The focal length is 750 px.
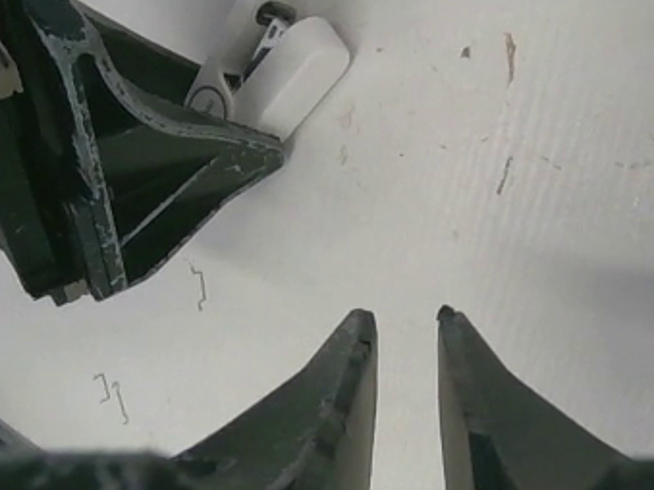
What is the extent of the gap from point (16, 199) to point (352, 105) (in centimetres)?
11.9

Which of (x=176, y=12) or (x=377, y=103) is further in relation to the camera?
(x=176, y=12)

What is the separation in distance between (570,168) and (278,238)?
4.82 inches

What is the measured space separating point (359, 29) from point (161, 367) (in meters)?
0.18

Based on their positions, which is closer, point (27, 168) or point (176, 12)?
point (27, 168)

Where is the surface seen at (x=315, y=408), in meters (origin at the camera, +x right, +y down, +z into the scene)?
(-0.001, 0.021, 0.096)

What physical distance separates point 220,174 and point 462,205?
85mm

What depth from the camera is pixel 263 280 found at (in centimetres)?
30.6

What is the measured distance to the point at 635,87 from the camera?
0.21 metres

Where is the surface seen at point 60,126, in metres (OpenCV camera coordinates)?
(-0.069, -0.031, 0.204)

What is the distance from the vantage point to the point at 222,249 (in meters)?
0.32

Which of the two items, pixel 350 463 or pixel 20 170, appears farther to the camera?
pixel 20 170

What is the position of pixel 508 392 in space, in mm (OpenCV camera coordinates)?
(24, 20, 99)

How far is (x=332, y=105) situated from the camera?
0.920 ft

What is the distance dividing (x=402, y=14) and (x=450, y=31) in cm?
2.1

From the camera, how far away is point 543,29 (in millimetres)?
226

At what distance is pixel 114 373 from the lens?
1.216 feet

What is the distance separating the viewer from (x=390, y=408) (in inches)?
10.58

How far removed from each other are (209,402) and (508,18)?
0.657ft

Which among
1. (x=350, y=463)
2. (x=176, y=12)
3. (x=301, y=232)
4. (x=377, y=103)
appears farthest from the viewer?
(x=176, y=12)

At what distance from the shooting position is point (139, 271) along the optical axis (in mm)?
257

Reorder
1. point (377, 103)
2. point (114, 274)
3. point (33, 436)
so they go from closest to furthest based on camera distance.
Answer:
point (114, 274) → point (377, 103) → point (33, 436)

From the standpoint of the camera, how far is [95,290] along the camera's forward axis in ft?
0.80
